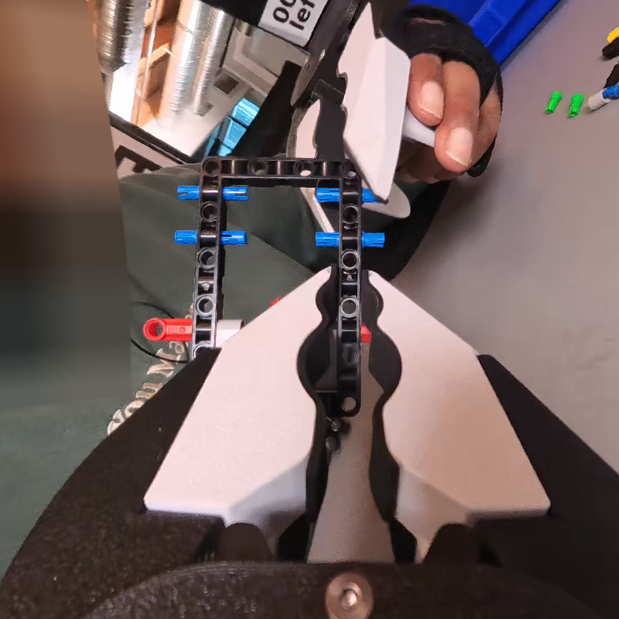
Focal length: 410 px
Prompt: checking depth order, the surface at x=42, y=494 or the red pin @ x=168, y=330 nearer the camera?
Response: The red pin @ x=168, y=330 is closest.

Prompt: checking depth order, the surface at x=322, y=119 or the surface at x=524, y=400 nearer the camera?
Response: The surface at x=524, y=400 is closest.

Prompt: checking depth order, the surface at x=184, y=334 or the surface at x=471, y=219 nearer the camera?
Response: The surface at x=184, y=334 is closest.

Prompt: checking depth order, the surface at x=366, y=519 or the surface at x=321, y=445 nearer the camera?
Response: The surface at x=321, y=445 is closest.

